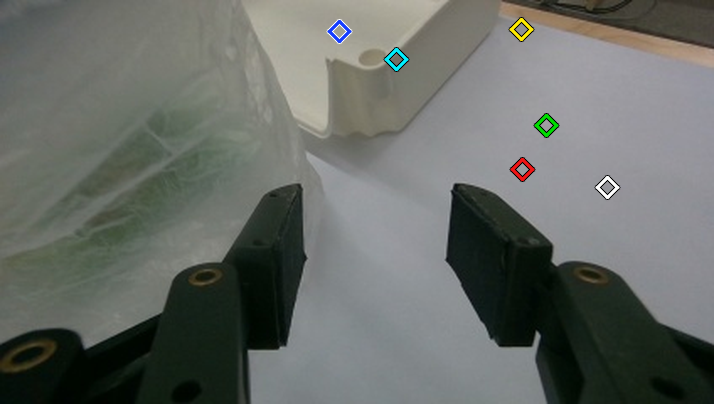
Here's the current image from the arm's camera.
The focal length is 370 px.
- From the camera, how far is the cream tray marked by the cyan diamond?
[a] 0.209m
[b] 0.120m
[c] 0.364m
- [a] 0.209m
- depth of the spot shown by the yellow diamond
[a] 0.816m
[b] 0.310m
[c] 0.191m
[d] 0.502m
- [b] 0.310m
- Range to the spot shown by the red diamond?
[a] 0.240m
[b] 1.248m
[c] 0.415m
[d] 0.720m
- [a] 0.240m
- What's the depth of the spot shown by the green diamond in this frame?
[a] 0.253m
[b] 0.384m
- [a] 0.253m
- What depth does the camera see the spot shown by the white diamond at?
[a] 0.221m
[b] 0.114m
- [a] 0.221m
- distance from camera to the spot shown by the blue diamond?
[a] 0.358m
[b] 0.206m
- [a] 0.358m
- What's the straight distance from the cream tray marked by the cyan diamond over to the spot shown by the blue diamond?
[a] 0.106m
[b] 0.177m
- [b] 0.177m
